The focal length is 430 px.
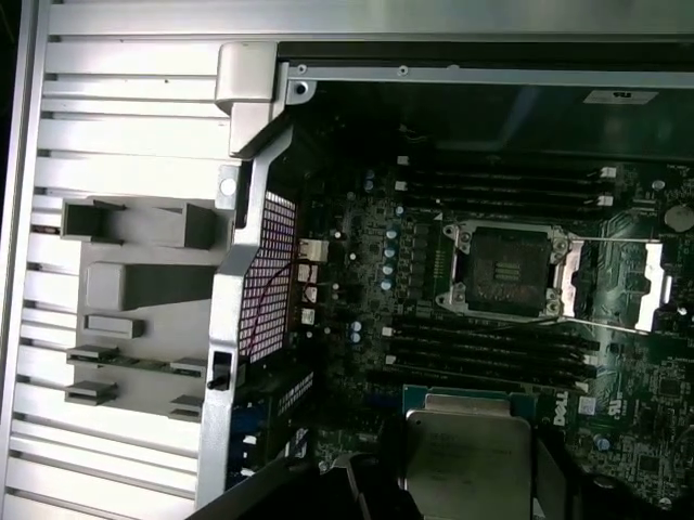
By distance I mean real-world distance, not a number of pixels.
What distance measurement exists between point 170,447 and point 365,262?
0.715ft

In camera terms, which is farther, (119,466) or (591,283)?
(119,466)

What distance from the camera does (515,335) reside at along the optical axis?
28.6cm

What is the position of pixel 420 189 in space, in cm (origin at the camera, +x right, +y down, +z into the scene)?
(5.2, -5.5, 29.7)

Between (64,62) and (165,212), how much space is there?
0.171 m

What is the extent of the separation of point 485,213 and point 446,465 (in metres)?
0.196

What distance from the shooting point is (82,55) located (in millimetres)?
366

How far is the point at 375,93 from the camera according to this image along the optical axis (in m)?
0.202

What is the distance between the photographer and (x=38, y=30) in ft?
1.227

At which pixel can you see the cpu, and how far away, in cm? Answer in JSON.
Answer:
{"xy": [466, 460], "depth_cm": 13.2}

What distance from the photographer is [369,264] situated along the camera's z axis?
12.09 inches

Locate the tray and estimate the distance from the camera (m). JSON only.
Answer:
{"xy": [131, 286], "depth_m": 0.236}

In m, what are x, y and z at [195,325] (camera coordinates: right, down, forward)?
(-0.118, 0.045, 0.339)

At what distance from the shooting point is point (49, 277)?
0.372 meters

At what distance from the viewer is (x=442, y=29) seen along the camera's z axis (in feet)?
0.982

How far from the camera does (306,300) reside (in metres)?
0.302

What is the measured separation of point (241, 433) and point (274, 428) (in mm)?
26

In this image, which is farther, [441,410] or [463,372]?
[463,372]

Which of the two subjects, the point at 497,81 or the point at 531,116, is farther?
the point at 531,116
